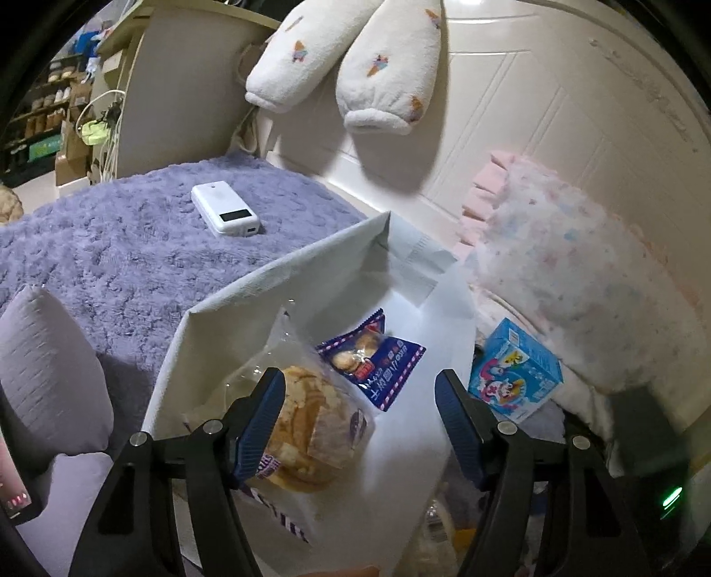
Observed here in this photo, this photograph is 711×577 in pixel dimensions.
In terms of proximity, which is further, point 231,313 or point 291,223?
point 291,223

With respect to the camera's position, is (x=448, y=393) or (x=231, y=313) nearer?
(x=448, y=393)

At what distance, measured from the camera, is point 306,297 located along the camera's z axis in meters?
0.24

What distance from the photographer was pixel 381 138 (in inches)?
17.61

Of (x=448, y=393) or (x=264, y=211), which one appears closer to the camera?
(x=448, y=393)

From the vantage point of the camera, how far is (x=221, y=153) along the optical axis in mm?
531

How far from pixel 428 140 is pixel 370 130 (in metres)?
0.11

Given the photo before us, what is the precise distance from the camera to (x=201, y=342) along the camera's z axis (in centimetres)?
13.6

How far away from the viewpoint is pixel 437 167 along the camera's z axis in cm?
42.8

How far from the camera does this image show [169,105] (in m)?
0.34

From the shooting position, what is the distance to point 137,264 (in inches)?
8.74

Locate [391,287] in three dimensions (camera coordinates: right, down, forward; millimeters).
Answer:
(40, -20, 357)

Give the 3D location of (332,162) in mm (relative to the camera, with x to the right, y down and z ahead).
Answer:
(-60, -292, 515)

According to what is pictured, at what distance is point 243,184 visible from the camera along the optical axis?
16.20 inches

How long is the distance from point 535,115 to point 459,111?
136mm

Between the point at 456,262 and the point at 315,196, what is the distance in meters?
0.29

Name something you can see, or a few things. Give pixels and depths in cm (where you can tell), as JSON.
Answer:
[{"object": "floral pillow", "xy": [578, 275], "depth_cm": 28.4}, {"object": "wrapped round pastry", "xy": [306, 440], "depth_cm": 14.5}, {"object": "blue carton", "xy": [516, 373], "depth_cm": 25.7}, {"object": "white bag", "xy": [248, 302], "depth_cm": 16.4}, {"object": "grey cushion", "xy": [48, 377]}, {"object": "white power bank", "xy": [224, 215], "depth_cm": 31.3}]

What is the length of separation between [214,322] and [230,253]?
17.8 centimetres
